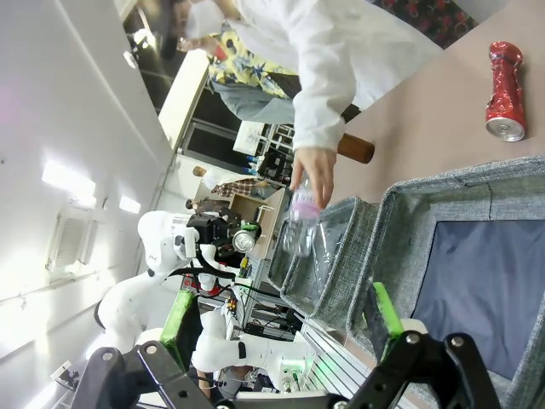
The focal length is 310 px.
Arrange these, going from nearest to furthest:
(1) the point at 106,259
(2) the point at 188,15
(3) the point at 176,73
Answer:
(2) the point at 188,15
(1) the point at 106,259
(3) the point at 176,73

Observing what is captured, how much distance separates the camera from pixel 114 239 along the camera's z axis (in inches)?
146.31

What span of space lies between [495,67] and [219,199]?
423.1 centimetres

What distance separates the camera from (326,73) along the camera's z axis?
54.4 cm

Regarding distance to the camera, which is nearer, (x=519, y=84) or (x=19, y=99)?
(x=519, y=84)

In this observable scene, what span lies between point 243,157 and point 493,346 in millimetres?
5282

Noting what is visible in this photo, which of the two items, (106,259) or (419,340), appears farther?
(106,259)

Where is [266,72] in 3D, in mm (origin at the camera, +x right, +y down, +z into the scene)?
(-29, -606, 1262)

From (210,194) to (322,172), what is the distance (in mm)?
4045

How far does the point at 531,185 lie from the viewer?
0.771ft

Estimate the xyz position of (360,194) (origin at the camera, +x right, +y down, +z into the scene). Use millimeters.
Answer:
(209, -38, 713)

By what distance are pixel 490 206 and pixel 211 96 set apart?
5.49 metres

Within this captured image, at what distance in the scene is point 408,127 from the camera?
568mm

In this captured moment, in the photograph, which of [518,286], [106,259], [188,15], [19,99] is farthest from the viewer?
[106,259]

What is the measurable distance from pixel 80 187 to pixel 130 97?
1.21 metres

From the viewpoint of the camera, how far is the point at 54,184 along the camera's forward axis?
6.969ft

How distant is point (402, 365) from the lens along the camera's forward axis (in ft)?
0.26

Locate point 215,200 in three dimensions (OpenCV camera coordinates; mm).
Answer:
(-822, -144, 4425)

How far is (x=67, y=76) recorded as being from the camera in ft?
6.02

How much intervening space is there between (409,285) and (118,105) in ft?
10.89

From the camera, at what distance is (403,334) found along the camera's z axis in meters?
0.09

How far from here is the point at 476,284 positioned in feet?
0.97

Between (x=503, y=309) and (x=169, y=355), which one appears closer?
(x=169, y=355)
